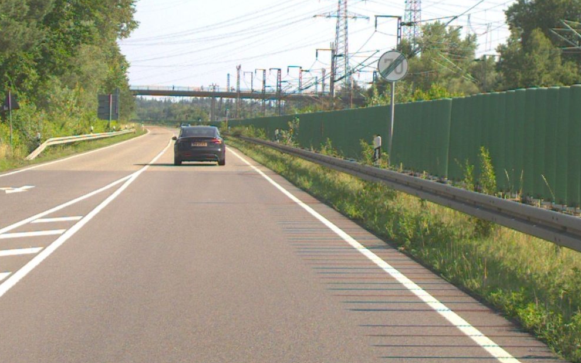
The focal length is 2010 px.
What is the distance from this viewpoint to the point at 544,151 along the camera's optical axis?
2231cm

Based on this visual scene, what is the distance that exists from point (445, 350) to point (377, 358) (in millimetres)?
717

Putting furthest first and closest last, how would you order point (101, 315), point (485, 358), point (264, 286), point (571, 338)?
point (264, 286) → point (101, 315) → point (571, 338) → point (485, 358)

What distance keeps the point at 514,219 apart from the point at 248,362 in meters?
10.2

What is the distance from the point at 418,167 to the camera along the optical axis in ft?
118

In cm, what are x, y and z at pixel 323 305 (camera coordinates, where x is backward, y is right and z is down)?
(-1665, 27, 102)

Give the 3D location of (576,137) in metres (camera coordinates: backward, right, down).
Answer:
(-20.53, 2.90, -0.45)

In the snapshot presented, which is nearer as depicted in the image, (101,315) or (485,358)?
(485,358)

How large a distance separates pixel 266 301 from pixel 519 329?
2.83 metres

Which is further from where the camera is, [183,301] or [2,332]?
[183,301]

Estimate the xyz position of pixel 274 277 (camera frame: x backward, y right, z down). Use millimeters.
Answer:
(-19571, -149, 921)

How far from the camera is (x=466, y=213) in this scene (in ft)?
93.8

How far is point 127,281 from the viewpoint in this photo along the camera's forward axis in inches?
742

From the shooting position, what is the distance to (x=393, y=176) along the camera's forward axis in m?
38.2

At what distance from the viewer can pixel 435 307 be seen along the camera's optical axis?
16442mm

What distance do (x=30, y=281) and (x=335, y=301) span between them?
10.5 feet

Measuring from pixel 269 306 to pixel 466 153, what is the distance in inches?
525

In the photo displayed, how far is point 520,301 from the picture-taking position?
16.2 m

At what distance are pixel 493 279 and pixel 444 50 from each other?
20.3m

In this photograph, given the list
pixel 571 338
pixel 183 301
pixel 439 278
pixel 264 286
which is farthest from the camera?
pixel 439 278

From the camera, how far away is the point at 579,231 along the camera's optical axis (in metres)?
18.5

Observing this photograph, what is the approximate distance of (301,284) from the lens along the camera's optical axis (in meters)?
18.8

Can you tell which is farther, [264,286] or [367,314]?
[264,286]
